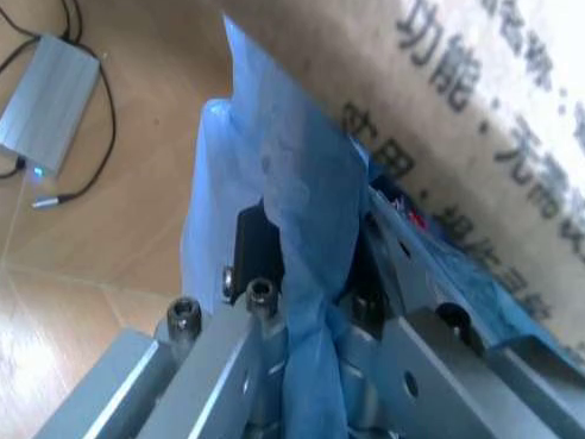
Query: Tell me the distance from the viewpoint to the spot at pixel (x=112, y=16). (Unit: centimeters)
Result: 100.0
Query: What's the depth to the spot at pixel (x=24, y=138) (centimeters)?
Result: 78.5
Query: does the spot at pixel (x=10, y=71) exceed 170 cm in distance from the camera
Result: no
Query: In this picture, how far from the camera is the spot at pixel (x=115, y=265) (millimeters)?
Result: 845
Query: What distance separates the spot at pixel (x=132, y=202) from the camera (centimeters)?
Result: 89.7
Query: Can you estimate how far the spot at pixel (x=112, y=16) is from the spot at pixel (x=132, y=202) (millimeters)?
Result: 415
